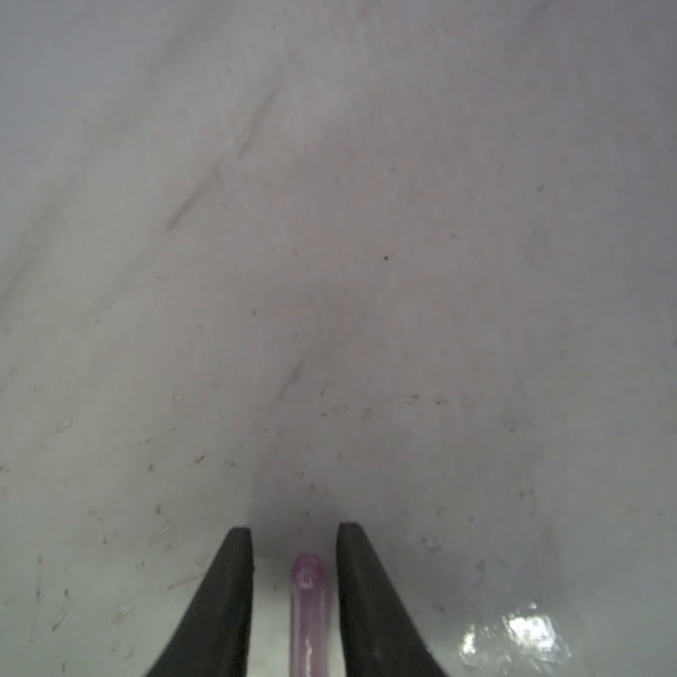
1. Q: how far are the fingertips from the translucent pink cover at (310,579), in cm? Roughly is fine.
~1 centimetre.
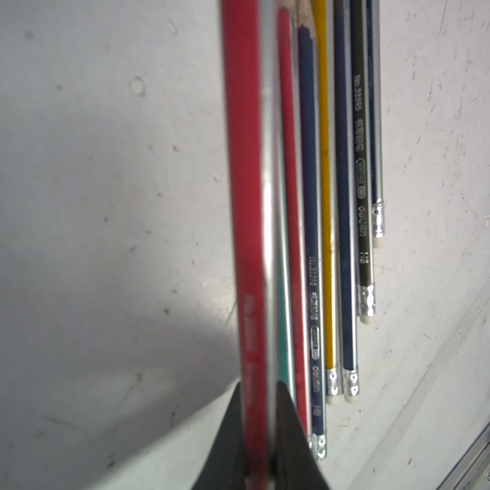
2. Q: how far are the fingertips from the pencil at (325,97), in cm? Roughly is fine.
~10 centimetres.
